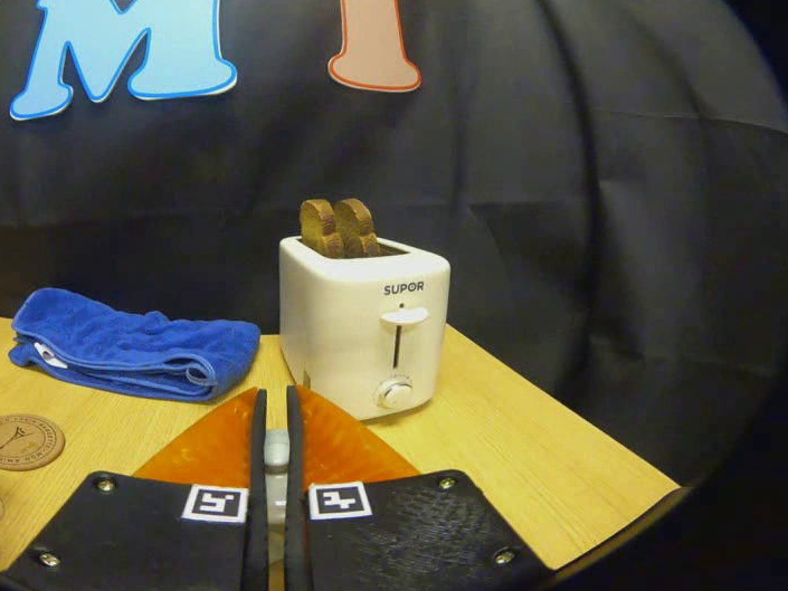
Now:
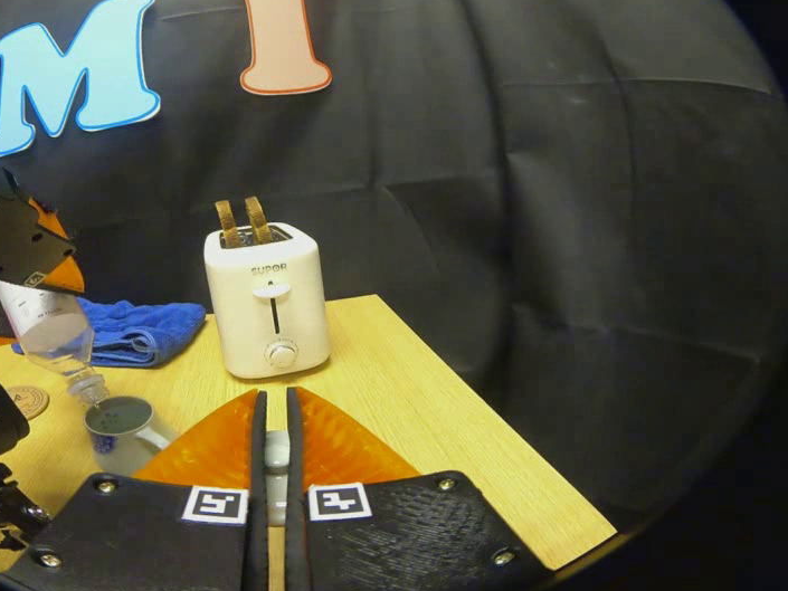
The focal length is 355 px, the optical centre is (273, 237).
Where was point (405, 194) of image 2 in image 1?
[487, 215]
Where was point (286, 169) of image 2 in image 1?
[366, 173]
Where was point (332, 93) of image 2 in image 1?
[419, 97]
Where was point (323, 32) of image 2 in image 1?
[413, 32]
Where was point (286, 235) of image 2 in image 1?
[395, 249]
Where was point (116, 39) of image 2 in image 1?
[188, 2]
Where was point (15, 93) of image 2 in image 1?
[55, 49]
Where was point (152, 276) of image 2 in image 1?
[193, 284]
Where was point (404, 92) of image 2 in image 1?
[493, 105]
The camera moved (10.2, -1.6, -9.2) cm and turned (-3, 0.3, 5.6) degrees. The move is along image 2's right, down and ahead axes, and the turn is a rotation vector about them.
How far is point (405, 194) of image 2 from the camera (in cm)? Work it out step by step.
In image 1: (487, 215)
Lens distortion: too large to triangulate
Depth ≈ 57.1 cm
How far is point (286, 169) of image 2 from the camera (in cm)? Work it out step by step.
In image 1: (366, 173)
Lens distortion: too large to triangulate
Depth ≈ 57.4 cm
